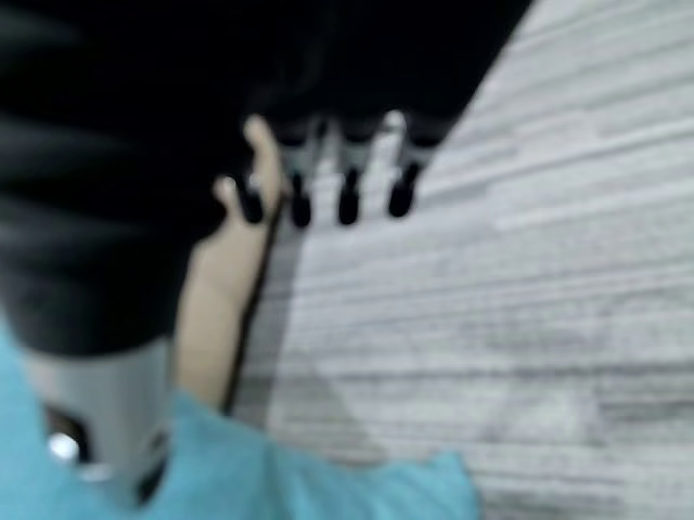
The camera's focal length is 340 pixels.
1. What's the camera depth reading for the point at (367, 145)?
11.5 cm
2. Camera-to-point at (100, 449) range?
7.2 cm
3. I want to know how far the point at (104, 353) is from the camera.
6.3 cm
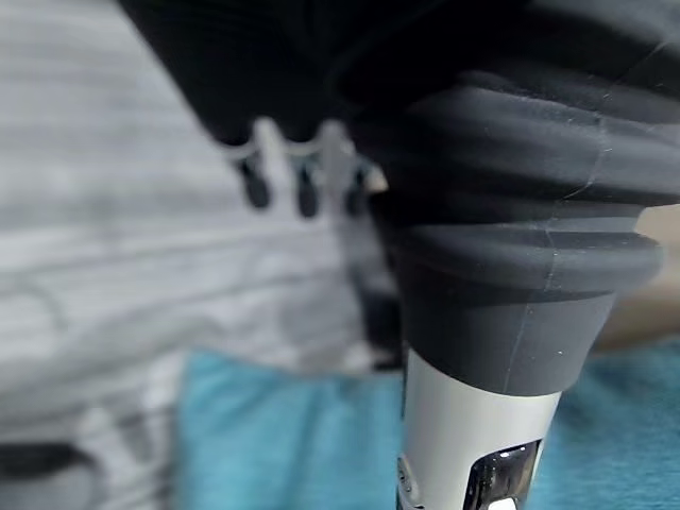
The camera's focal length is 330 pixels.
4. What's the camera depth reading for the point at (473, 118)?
5.9 cm
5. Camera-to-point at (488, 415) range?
8.5 cm
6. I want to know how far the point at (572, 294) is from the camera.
7.0 cm
